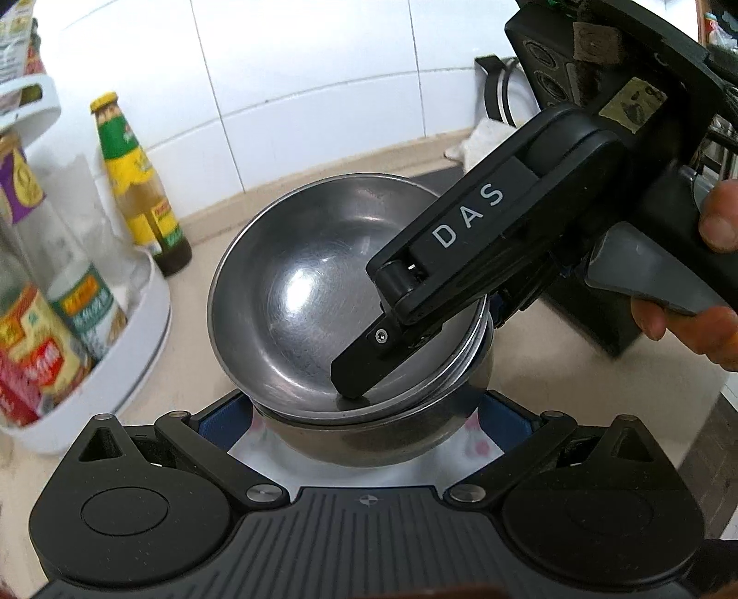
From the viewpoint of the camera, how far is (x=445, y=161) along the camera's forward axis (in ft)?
1.92

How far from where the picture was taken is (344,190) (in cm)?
15.0

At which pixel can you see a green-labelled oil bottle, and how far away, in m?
[139,194], 0.356 m

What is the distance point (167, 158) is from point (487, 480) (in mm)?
548

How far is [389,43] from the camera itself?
17.67 inches

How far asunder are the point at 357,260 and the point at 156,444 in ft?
0.37

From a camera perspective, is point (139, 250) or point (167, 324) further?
point (139, 250)

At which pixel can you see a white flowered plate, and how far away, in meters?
[258, 449], 0.205 meters

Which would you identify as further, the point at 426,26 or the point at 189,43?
the point at 426,26

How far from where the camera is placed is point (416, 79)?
50.7cm

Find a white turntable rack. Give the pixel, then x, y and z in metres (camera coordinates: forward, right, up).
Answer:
(116, 364), at (0.264, -0.242, -0.050)

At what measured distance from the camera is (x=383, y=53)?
0.46 metres

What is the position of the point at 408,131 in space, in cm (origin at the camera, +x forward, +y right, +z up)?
(56.5, 7.5, 33.0)

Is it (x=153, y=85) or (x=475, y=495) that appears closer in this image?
(x=475, y=495)

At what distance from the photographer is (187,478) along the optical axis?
61 mm

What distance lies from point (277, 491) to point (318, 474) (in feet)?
0.46

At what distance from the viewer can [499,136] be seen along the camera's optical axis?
20.76 inches

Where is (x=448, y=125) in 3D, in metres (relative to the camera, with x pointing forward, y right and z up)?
(0.588, 0.156, 0.364)

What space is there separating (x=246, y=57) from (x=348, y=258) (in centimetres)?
44.9

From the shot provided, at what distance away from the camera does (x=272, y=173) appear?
1.669ft
